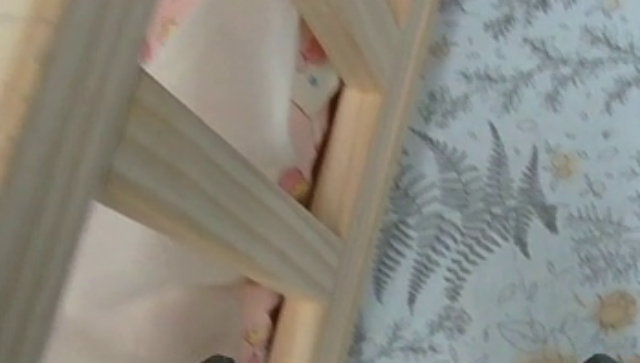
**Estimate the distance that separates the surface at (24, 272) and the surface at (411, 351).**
The distance of the surface at (24, 272) from the surface at (411, 351) is about 28.7 centimetres.

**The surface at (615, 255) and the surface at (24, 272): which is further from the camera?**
Of the surface at (615, 255) and the surface at (24, 272), the more distant from the viewpoint is the surface at (615, 255).

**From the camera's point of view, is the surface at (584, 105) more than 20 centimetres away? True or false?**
true

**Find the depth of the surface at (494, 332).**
The camera sees the surface at (494, 332) at a depth of 39.3 centimetres.

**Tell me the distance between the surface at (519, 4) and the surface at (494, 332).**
The estimated distance from the surface at (494, 332) to the surface at (519, 4) is 18.4 centimetres.

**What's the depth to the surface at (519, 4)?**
The distance from the camera to the surface at (519, 4) is 44.5 centimetres.

